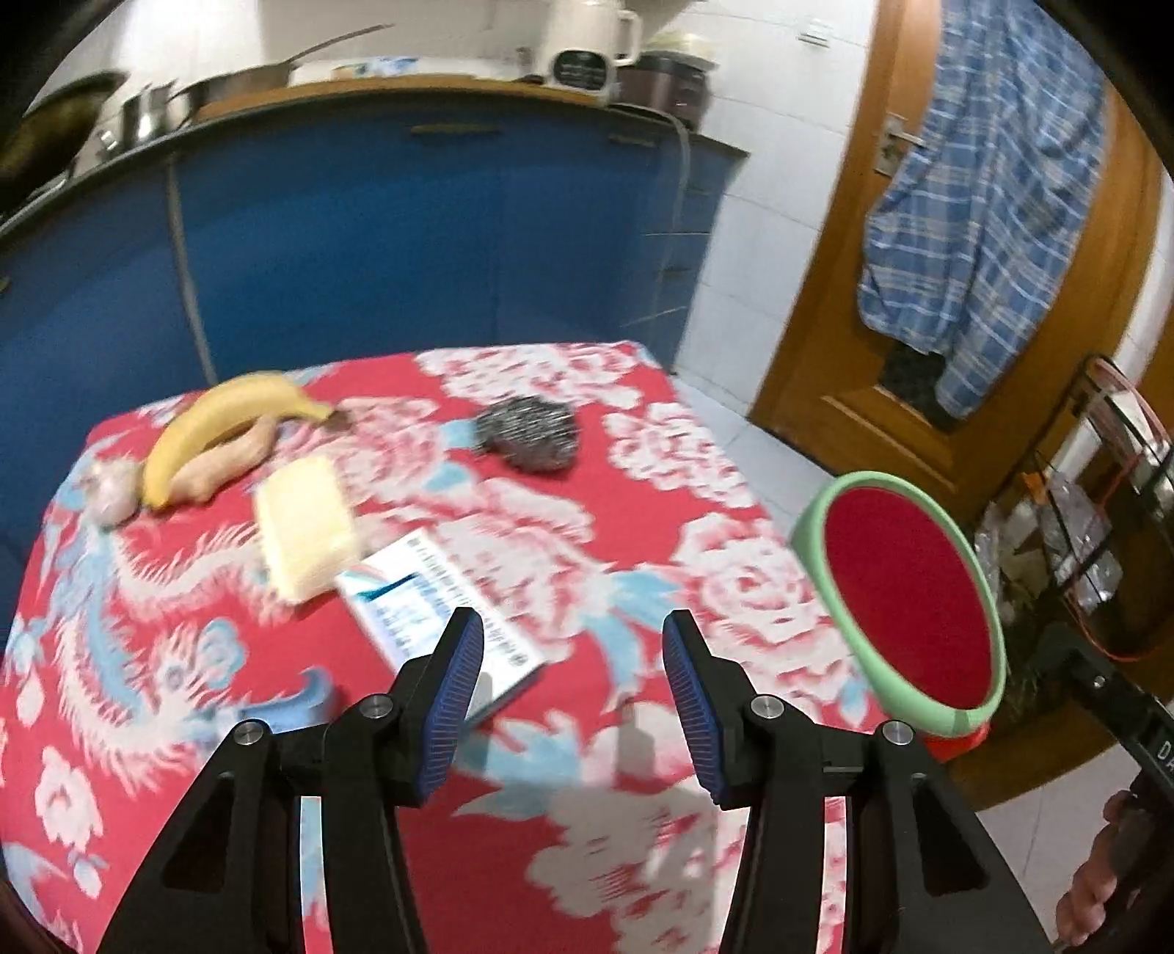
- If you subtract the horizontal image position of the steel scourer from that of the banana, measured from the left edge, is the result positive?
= no
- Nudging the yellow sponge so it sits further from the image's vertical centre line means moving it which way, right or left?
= left
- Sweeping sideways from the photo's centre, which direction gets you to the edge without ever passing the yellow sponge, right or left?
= right
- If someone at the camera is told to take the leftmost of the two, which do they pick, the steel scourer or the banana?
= the banana
